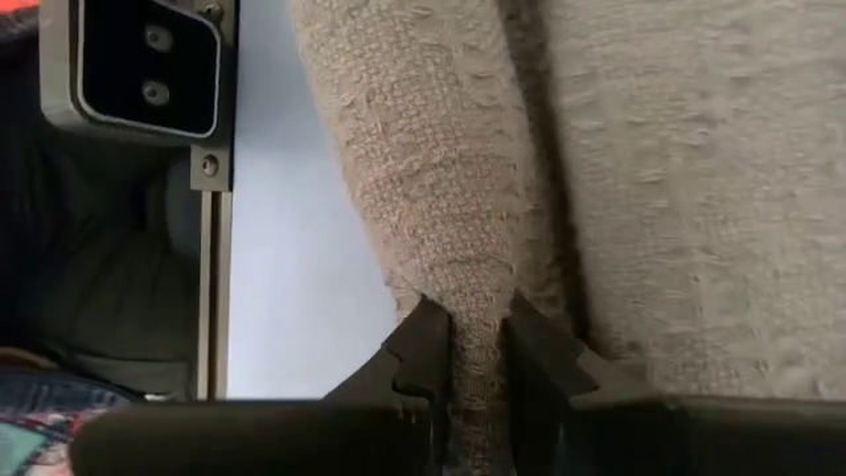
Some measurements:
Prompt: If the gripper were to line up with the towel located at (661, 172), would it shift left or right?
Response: right

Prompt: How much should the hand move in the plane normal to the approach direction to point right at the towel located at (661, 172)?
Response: right: 4.9 centimetres; up: 3.4 centimetres

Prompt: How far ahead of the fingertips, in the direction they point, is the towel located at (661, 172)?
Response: approx. 1.0 centimetres

